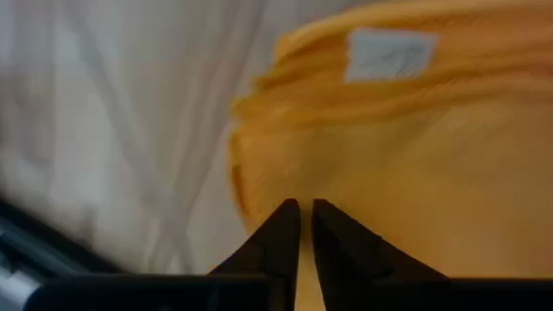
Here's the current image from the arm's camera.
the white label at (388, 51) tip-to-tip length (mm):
31
